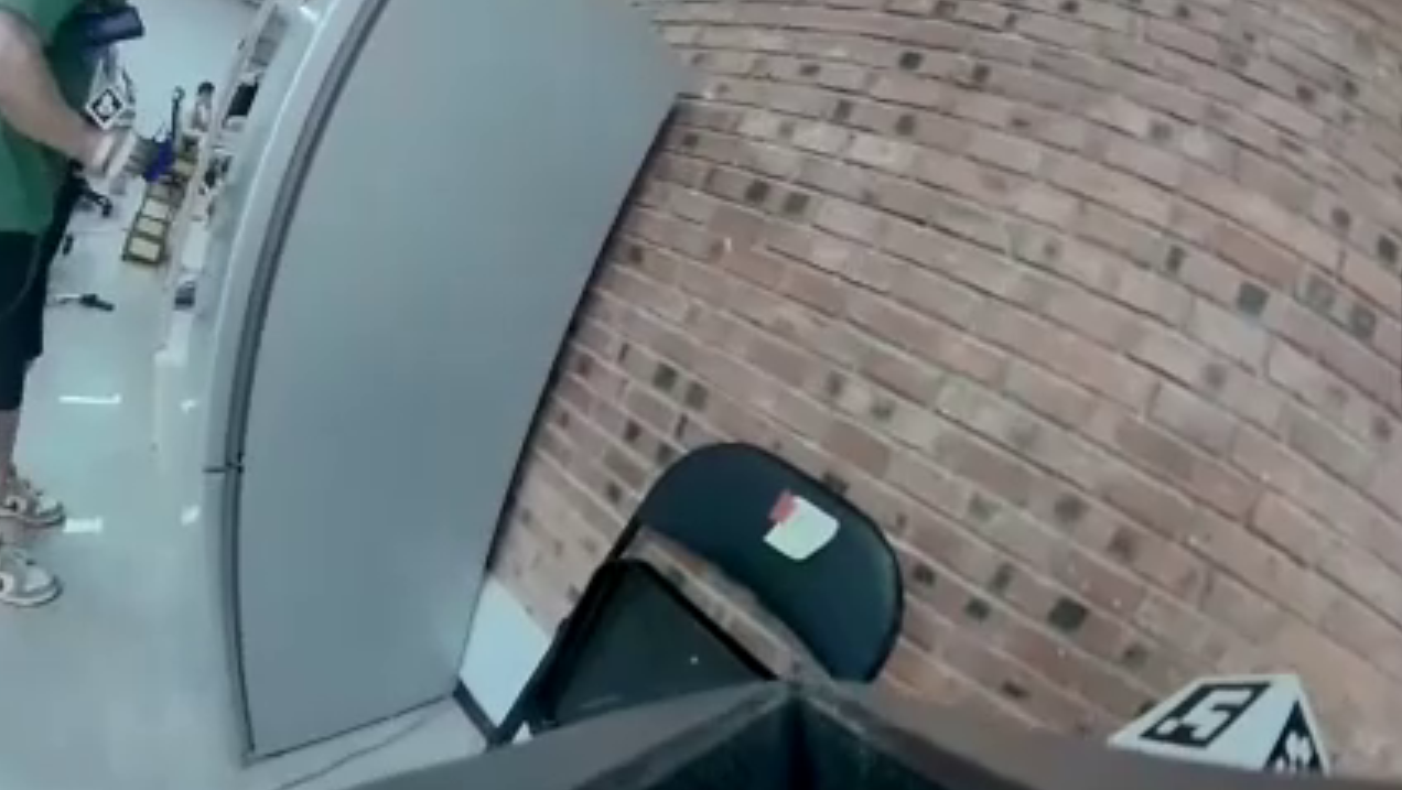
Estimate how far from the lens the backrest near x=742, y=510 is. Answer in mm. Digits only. 707
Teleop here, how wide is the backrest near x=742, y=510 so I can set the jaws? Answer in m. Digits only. 0.179
